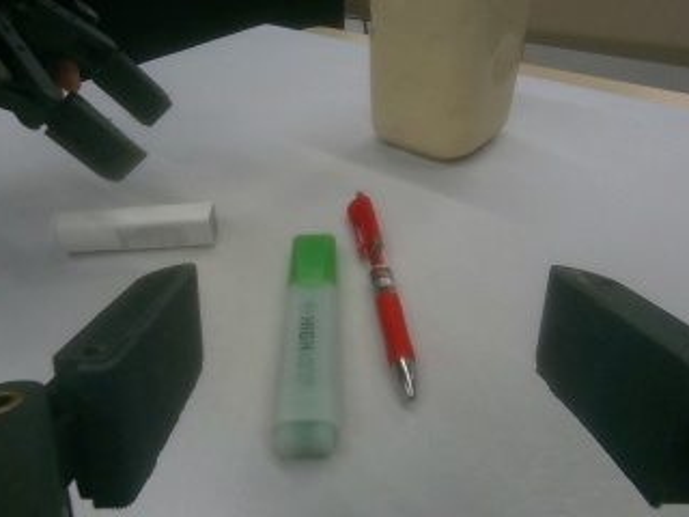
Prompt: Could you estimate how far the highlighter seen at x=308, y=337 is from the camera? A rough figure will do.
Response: 20 centimeters

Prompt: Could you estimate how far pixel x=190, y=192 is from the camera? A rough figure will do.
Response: 32 centimeters

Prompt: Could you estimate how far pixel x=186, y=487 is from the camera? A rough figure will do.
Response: 16 centimeters

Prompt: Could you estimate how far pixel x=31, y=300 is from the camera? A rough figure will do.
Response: 24 centimeters

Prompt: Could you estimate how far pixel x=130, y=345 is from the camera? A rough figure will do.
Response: 7 centimeters

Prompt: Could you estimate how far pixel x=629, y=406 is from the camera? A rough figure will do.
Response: 8 centimeters

